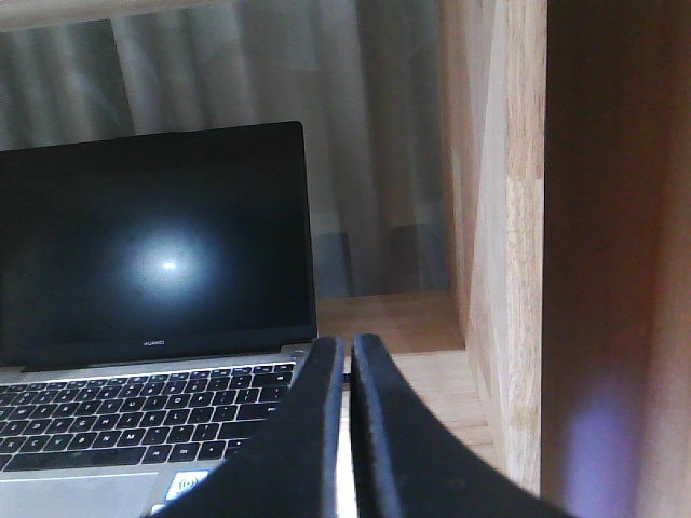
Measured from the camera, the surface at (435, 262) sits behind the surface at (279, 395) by 21.7 centimetres.
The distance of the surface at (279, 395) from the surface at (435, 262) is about 28.8 centimetres.
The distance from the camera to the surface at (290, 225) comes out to 51.3 centimetres.
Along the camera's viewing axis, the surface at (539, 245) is 26.9 centimetres out.
